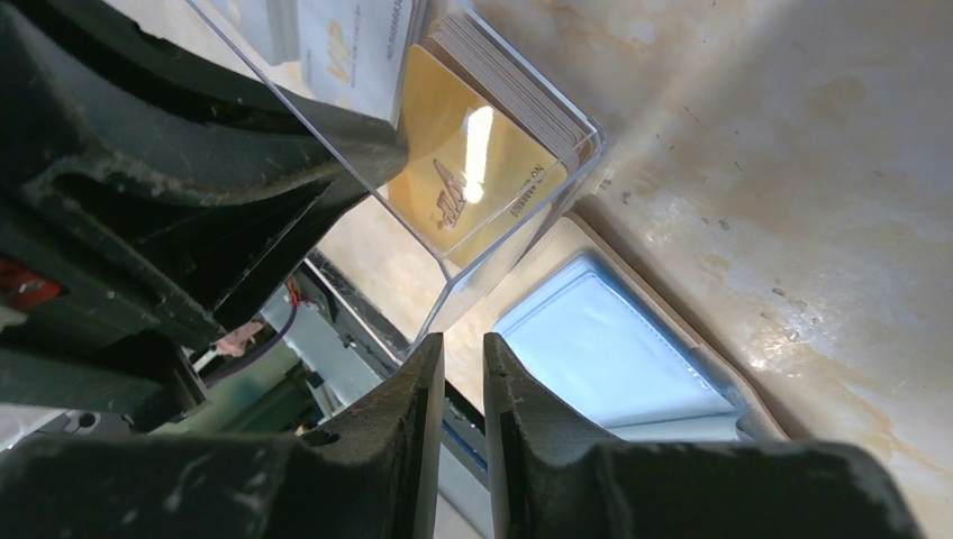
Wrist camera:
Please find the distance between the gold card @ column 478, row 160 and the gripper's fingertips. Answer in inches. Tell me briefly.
The gold card @ column 478, row 160 sits 2.1 in from the gripper's fingertips.
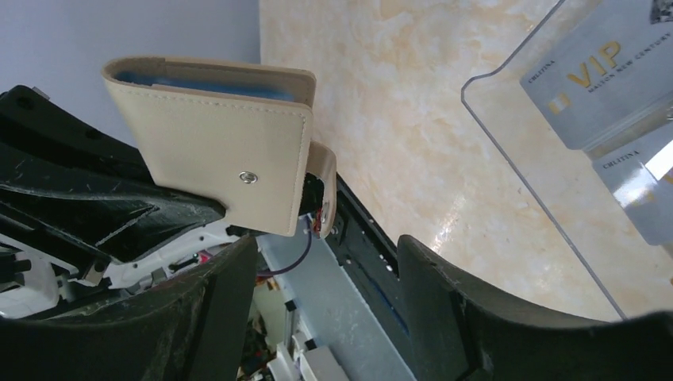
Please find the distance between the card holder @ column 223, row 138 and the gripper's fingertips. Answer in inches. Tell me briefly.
The card holder @ column 223, row 138 sits 2.4 in from the gripper's fingertips.
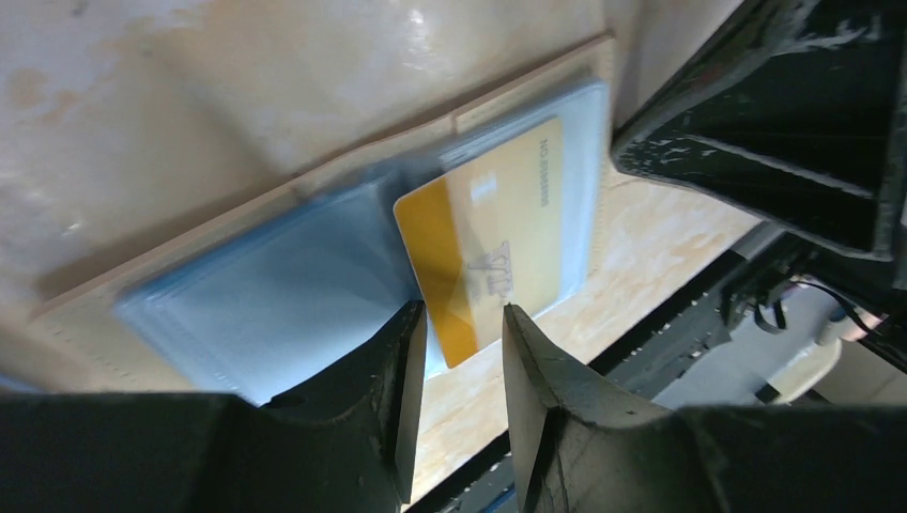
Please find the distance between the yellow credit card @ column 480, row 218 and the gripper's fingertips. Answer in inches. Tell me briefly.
The yellow credit card @ column 480, row 218 sits 1.3 in from the gripper's fingertips.
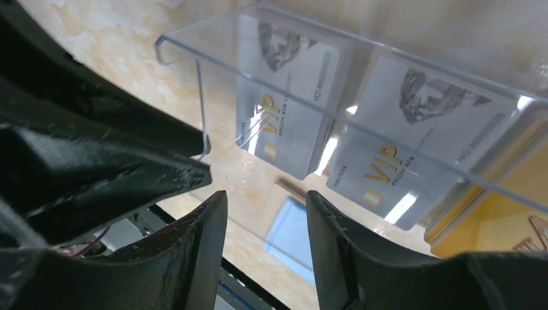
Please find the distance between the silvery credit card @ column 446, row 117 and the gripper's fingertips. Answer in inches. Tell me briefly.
The silvery credit card @ column 446, row 117 sits 3.6 in from the gripper's fingertips.
